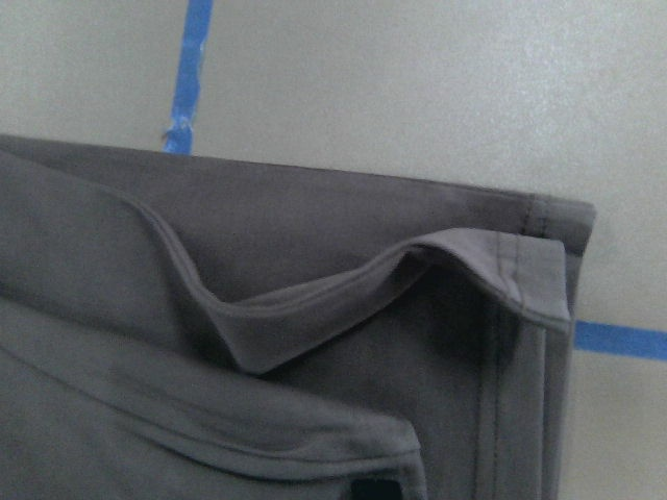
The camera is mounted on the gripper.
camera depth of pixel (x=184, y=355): 17.0 cm
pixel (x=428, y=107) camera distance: 18.0 cm
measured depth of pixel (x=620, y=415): 16.1 cm
